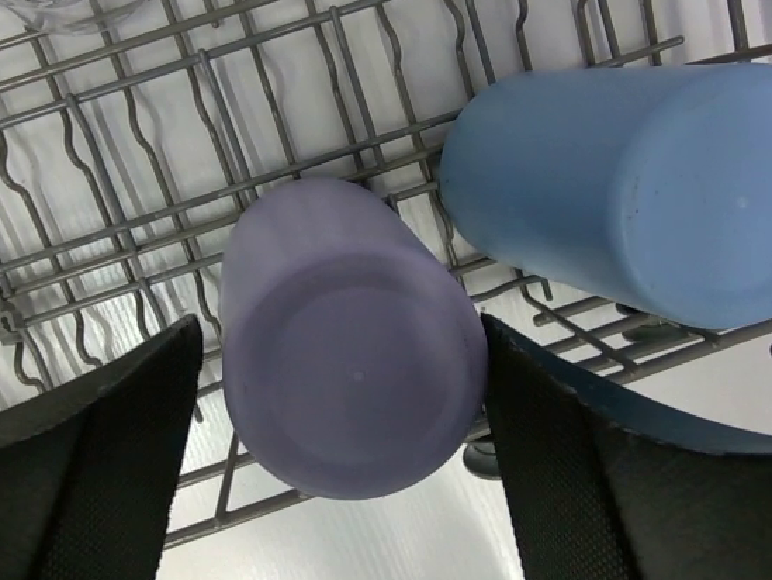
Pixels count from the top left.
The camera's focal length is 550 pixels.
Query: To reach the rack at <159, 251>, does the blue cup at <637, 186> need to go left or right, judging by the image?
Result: Left
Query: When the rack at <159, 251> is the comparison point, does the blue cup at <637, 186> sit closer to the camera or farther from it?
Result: Closer
